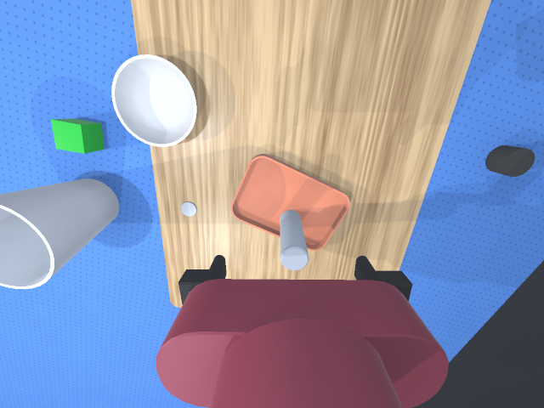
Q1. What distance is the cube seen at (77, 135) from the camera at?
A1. 230 millimetres

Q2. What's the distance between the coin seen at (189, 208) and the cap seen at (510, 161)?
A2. 358 millimetres

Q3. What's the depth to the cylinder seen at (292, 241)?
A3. 212 millimetres

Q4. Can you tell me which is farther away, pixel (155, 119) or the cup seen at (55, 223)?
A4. pixel (155, 119)

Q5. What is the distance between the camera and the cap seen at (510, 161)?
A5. 236 millimetres

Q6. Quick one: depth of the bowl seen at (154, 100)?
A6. 238 millimetres

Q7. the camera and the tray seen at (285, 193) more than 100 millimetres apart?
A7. yes

